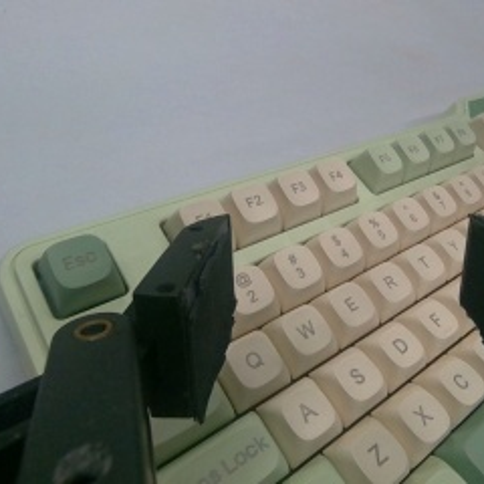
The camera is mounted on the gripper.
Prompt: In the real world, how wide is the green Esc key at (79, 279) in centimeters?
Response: 1.9

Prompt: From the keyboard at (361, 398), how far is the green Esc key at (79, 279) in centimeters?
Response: 8.2

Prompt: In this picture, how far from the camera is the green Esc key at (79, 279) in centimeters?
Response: 11.4

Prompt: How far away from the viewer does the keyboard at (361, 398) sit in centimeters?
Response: 12.1

